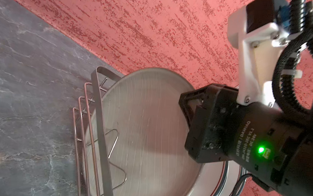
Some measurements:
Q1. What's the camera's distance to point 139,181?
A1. 237 millimeters

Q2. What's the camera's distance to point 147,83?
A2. 296 millimeters

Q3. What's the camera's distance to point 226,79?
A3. 823 millimeters

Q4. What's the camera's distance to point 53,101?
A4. 352 millimeters

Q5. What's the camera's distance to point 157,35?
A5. 600 millimeters

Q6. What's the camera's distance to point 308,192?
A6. 96 millimeters

